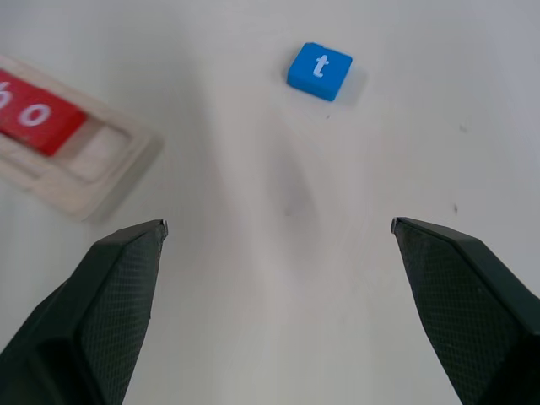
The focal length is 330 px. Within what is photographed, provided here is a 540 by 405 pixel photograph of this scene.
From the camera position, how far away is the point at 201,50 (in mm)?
214

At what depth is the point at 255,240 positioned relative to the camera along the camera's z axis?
6.59 inches

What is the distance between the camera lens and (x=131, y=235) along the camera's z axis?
8.2 cm

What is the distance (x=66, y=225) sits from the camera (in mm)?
167

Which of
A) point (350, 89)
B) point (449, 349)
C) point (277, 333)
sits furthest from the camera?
point (350, 89)

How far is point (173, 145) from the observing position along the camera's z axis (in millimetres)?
187

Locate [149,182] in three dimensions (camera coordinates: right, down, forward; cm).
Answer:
(-6.2, -1.0, 17.8)

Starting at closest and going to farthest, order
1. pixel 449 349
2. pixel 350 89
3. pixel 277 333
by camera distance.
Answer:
pixel 449 349 < pixel 277 333 < pixel 350 89

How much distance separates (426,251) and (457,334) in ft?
0.07

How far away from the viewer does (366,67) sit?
20.9 centimetres

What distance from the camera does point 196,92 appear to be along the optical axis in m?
0.20

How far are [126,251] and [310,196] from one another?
0.384ft

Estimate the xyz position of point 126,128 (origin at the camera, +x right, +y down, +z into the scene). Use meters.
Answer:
(-0.079, -0.042, 0.188)

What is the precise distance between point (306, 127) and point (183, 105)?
0.07m

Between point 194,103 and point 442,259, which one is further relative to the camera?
point 194,103

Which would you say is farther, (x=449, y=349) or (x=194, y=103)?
(x=194, y=103)

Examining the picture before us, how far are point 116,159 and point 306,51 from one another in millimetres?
126

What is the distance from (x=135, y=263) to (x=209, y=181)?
104mm

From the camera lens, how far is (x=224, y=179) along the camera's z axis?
179 mm

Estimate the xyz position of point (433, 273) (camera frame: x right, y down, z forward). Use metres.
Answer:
(0.041, 0.018, 0.081)

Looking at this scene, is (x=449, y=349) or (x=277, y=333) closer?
(x=449, y=349)

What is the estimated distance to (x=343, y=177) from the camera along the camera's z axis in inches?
7.12

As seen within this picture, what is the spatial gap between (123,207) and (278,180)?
8.2 centimetres
